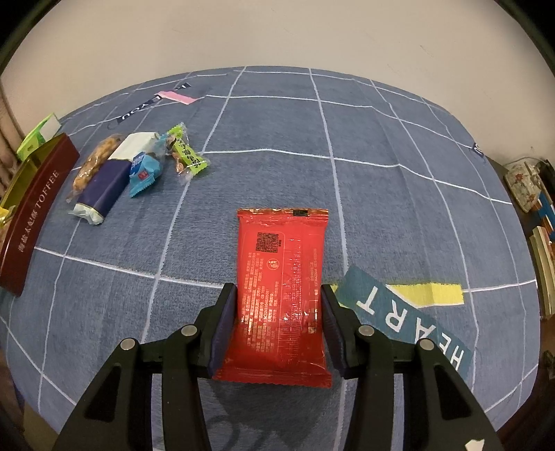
The spot at x=293, y=372 from the spot at x=227, y=269, distance in millimetres? Close to 74mm.
The spot at x=265, y=346 or the spot at x=227, y=269: which one is farther away from the camera? The spot at x=227, y=269, I'd say.
Depth to the spot at x=306, y=409, please. (Unit: millimetres) Approximately 92mm.
How far does the spot at x=293, y=372 lie from the point of view of this shot in millimetres? That's 94mm.
